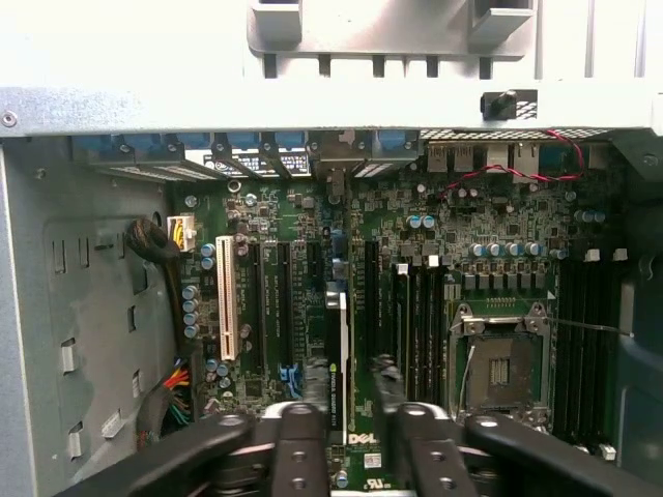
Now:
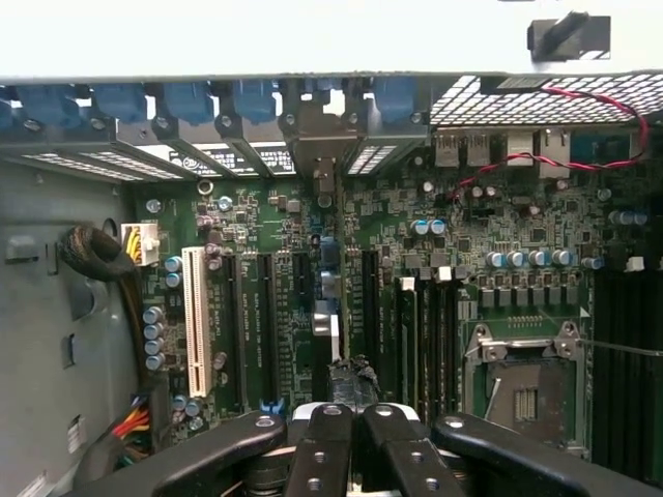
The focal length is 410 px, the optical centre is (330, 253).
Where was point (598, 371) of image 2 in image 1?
[561, 344]
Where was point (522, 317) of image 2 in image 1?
[498, 298]
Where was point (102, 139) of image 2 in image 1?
[174, 159]
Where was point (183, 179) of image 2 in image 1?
[216, 179]
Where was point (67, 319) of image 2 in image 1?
[130, 293]
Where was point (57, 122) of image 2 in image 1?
[145, 148]
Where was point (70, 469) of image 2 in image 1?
[135, 410]
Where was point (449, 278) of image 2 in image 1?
[436, 264]
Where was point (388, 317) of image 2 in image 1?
[386, 296]
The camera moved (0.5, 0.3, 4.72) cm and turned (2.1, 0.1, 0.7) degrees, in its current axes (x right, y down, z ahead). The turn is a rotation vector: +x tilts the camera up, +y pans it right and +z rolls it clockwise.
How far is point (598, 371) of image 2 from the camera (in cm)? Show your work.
In image 1: (561, 344)
Lens distortion: small
Without the rotation = (561, 344) rotated by (-2.1, -0.1, -0.7) degrees = (563, 357)
Shift in x = 563 - 598 = -35 px
Pixels from centre = 563 - 330 = 233 px
Depth = (focal length · move right - pixels from centre · move ahead) / shift = (410 · 0.5 - 233 · 4.72) / (-35) = (205 - 1099.76) / (-35) = -894.76 / (-35) = 25.6 cm
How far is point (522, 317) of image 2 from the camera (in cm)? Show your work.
In image 1: (498, 298)
Lens distortion: small
Without the rotation = (498, 298) rotated by (-2.1, -0.1, -0.7) degrees = (499, 311)
Shift in x = 499 - 522 = -23 px
Pixels from centre = 499 - 330 = 169 px
Depth = (focal length · move right - pixels from centre · move ahead) / shift = (410 · 0.5 - 169 · 4.72) / (-23) = (205 - 797.68) / (-23) = -592.68 / (-23) = 25.8 cm
